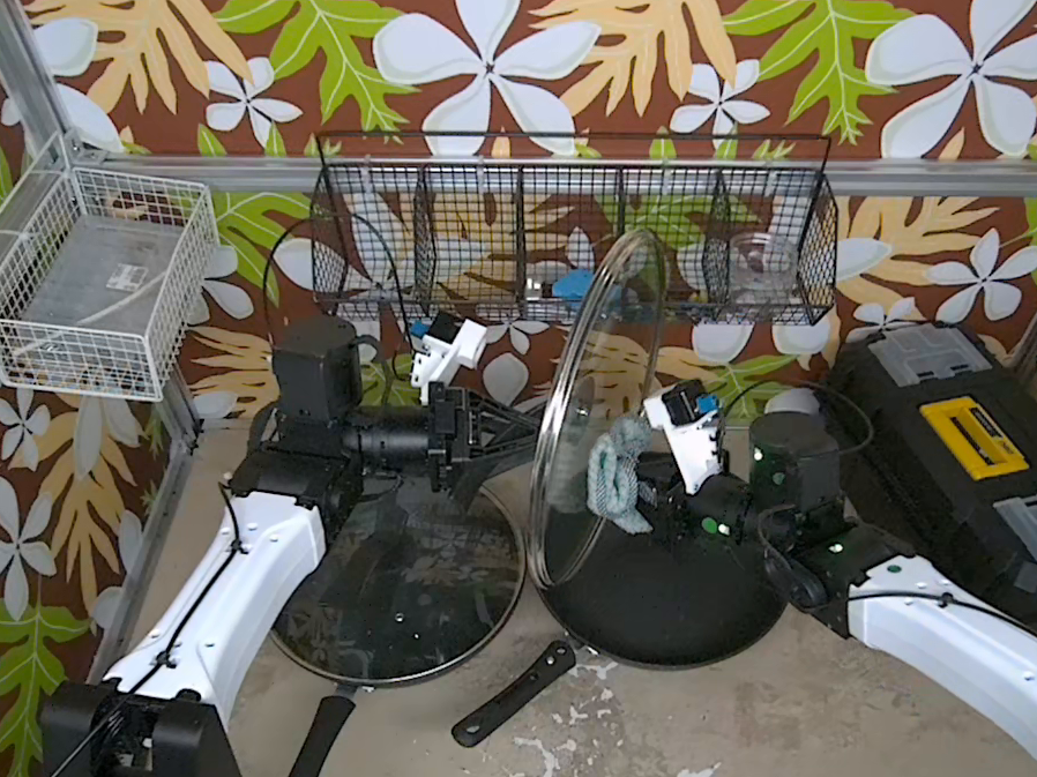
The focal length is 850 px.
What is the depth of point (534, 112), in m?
0.909
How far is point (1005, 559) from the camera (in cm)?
87.4
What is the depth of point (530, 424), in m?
0.697
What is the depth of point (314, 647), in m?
1.058
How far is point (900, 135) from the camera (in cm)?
93.4
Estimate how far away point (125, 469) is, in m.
1.107
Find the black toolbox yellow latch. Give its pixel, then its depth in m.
(1015, 500), 0.904 m
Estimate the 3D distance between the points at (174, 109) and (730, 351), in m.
0.738
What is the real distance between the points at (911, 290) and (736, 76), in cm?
38.9
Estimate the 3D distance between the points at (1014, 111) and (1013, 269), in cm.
22.4
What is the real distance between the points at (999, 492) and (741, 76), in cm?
52.9
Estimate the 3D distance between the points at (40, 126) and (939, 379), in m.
1.052
